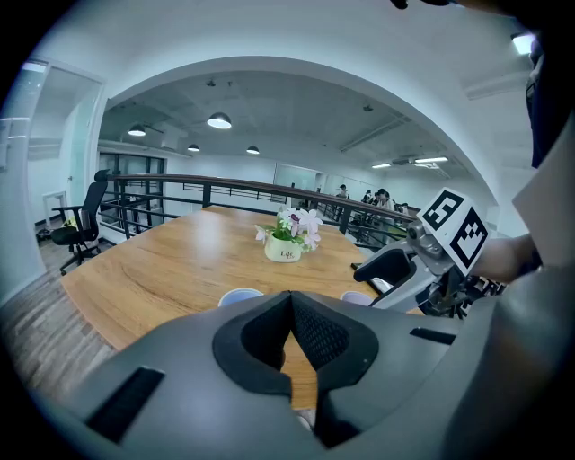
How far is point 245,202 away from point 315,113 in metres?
4.500

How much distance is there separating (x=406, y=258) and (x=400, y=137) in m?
5.177

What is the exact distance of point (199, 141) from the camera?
4707 mm

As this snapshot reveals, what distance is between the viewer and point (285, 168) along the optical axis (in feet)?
18.335

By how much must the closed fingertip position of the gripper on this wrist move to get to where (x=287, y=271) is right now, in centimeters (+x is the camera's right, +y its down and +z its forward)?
(-0.9, 8.2, 29.5)

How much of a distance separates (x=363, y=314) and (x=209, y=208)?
3.393ft

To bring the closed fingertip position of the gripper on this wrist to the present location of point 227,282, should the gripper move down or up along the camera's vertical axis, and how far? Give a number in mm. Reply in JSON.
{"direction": "down", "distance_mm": 83}

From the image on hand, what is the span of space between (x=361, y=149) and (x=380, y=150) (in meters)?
0.750

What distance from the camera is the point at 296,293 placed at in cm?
10.3

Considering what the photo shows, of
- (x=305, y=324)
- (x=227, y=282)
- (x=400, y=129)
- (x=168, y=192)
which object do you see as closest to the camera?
(x=305, y=324)

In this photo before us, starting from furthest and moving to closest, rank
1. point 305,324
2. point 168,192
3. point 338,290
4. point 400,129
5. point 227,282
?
point 168,192, point 400,129, point 338,290, point 227,282, point 305,324

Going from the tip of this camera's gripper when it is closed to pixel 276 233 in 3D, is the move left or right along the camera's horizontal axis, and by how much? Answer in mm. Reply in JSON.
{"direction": "left", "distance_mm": 47}

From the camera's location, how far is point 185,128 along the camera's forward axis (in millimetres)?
3843

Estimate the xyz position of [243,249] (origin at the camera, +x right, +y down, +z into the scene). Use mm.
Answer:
(-162, 79, 478)

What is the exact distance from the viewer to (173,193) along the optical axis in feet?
16.648

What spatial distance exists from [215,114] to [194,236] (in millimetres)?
3062

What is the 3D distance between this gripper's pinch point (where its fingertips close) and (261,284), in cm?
24.9

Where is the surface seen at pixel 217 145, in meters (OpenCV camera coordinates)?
(-3.031, -3.562, 4.917)

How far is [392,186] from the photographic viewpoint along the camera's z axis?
16.783 ft

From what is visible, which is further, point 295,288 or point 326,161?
point 326,161

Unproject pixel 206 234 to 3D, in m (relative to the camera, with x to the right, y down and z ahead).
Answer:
(-0.346, 0.027, 0.519)

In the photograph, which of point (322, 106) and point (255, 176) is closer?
point (322, 106)

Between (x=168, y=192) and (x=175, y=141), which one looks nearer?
(x=175, y=141)

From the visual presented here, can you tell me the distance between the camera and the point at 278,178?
578.1cm

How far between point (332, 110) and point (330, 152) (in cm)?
227.9

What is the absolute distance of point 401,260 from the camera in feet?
0.593

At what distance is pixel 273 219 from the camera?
3.088 feet
